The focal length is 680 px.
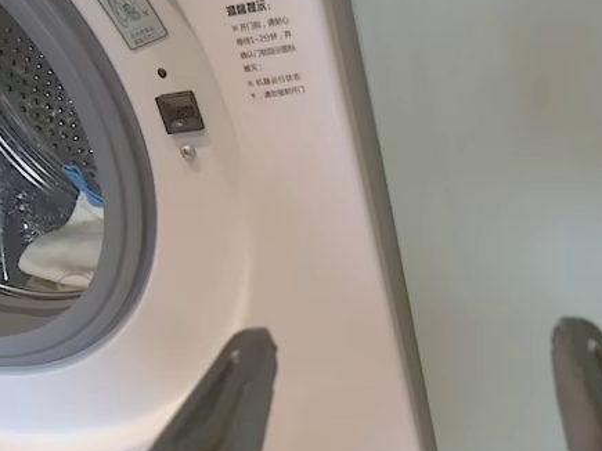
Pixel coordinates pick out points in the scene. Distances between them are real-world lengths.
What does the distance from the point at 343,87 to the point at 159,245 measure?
16.6cm

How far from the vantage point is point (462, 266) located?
0.369 meters

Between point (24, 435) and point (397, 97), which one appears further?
point (24, 435)

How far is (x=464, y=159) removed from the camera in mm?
339

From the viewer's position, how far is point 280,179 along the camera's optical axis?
37.0 cm

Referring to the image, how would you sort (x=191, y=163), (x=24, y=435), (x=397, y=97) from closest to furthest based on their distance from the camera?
(x=397, y=97), (x=191, y=163), (x=24, y=435)

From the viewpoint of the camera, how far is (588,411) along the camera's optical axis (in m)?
0.082

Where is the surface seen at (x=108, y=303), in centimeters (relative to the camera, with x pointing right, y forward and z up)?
(-12.6, 47.5, -5.2)

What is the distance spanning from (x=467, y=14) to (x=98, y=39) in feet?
0.635

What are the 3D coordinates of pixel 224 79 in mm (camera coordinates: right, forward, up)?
(-37, 351, 72)

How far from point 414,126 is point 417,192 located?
0.037m

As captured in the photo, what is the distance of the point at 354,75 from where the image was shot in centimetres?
34.6

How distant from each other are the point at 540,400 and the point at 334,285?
0.484 feet

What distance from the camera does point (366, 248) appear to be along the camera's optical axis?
1.237 ft

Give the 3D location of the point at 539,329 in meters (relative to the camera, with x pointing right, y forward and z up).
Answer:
(0.137, 0.376, -0.061)

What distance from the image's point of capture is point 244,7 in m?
0.330

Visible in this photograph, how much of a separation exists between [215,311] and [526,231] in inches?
8.18

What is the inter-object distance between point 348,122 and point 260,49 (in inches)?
2.13

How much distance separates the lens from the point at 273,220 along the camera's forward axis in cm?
38.5

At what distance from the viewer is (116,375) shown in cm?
51.0

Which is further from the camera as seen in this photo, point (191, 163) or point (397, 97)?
point (191, 163)

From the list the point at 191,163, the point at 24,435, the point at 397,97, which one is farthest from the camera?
the point at 24,435
